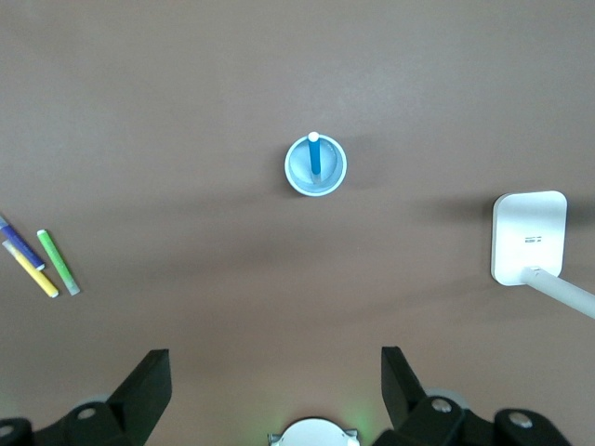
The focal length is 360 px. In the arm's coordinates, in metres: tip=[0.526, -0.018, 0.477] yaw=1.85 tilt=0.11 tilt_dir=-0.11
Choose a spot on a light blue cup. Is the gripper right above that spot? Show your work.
Light blue cup: at (309, 190)
Spot straight below the gripper: (302, 198)
Offset right in the image: about 0.011 m
Offset up in the image: about 0.025 m
Image right, in the arm's axes = (cos(yaw), sin(yaw)) = (cos(1.85), sin(1.85)) = (-0.276, 0.961)
Image up, in the arm's axes = (-sin(yaw), cos(yaw)) = (-0.961, -0.276)
Move = offset right * image right + offset up * image up = 0.011 * (-0.276, 0.961) + 0.025 * (-0.961, -0.276) = (-0.027, 0.004) m
Goal = tip + move = (0.526, -0.018) + (-0.027, 0.004) = (0.499, -0.014) m
Length of the move = sqrt((-0.027)^2 + 0.004^2) = 0.027 m
Lined up (within 0.02 m)? 0.027 >= 0.02, so no
